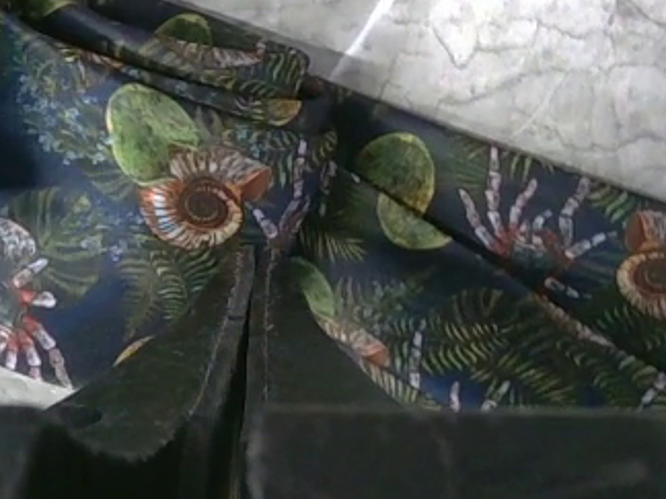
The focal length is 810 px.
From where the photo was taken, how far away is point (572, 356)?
0.537ft

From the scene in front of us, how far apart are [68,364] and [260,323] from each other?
0.195 feet

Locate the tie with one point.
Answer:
(434, 239)

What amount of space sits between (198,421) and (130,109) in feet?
0.240

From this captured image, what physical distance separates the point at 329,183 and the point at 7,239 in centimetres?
6.4

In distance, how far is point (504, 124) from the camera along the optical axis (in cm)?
16.4

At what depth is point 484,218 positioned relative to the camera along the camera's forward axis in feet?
0.547

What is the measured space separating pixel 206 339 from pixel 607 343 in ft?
0.307

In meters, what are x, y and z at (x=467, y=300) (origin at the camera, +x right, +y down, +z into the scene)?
(0.027, 0.010, 0.167)

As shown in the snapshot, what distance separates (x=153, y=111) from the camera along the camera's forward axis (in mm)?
133

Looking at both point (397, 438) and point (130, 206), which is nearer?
point (397, 438)

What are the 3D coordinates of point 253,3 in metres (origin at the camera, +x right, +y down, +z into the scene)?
(-0.017, -0.053, 0.169)

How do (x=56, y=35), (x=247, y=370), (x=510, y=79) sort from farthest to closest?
1. (x=510, y=79)
2. (x=56, y=35)
3. (x=247, y=370)

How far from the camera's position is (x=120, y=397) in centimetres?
8.1

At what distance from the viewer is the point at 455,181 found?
0.546 ft

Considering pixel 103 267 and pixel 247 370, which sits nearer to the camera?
pixel 247 370

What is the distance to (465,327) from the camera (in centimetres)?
16.7

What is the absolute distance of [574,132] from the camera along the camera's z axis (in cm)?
16.1
